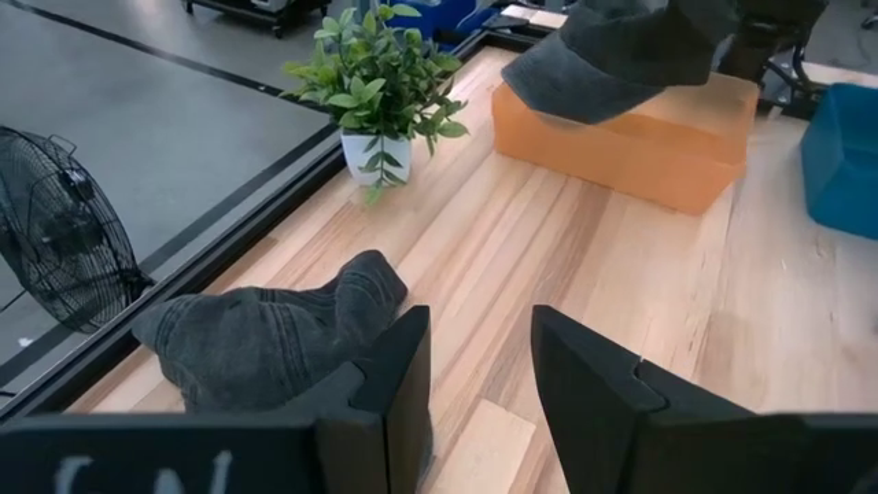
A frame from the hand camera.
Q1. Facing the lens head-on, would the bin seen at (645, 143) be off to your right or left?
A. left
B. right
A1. A

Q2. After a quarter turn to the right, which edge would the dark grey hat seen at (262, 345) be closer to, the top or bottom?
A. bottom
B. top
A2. B

